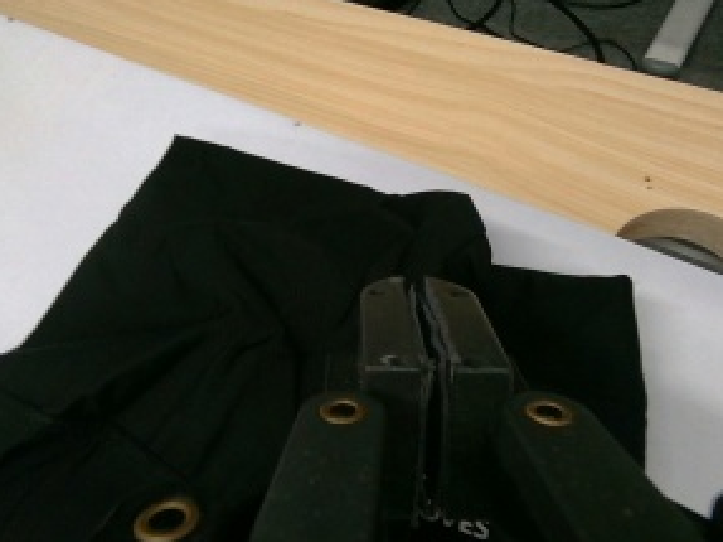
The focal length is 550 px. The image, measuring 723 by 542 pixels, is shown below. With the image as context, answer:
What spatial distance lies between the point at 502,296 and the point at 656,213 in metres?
0.083

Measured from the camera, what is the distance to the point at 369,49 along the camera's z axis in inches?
10.61

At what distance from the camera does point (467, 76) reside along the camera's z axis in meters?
0.249

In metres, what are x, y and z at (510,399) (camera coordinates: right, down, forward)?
(0.020, 0.017, 0.074)

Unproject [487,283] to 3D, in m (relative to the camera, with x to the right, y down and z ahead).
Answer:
(0.036, 0.004, 0.159)

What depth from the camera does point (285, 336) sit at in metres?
0.168

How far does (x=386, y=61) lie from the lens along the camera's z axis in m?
0.263

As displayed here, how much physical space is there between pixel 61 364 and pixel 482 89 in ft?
0.646

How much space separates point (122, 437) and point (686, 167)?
0.704 ft

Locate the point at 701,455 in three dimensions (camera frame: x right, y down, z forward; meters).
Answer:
(0.085, 0.046, 0.135)

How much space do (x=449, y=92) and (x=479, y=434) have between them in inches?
7.84

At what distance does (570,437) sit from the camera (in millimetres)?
65

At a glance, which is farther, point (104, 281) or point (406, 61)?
point (406, 61)

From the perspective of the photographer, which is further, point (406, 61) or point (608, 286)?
point (406, 61)

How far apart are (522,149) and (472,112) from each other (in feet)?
0.098

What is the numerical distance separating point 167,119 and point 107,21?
13.8 cm

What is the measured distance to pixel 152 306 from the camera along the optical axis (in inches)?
7.05

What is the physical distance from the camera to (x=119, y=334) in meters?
0.174

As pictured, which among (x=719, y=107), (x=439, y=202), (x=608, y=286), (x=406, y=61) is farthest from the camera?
(x=406, y=61)

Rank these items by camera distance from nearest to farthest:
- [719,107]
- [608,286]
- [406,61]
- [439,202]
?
1. [608,286]
2. [439,202]
3. [719,107]
4. [406,61]

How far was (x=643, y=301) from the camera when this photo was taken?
0.520 ft

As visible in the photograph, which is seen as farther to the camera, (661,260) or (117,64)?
(117,64)

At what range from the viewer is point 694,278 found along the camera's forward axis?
0.160 metres
